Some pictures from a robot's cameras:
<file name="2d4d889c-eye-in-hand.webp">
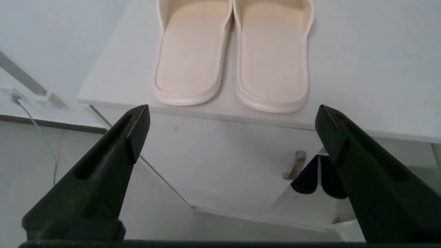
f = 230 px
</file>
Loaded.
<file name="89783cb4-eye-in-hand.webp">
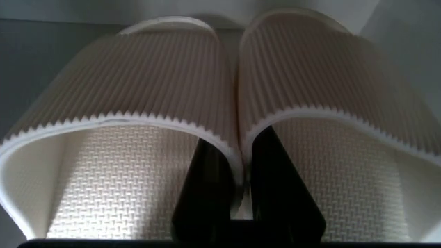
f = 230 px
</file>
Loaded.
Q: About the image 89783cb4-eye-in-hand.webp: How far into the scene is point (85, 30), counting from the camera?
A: 26.1cm
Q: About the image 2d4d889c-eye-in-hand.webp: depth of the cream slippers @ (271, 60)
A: 29.1cm
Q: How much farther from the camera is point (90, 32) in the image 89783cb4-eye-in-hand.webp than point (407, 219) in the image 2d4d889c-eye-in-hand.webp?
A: 19.2cm
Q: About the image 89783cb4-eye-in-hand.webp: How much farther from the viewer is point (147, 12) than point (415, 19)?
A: 7.3cm
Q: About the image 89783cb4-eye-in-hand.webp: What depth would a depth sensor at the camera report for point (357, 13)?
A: 24.7cm
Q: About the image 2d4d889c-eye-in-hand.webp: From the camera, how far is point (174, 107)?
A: 26.6cm
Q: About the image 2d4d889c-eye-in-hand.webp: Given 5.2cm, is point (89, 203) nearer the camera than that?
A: no
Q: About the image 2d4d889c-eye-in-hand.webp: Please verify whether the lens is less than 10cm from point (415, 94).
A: no
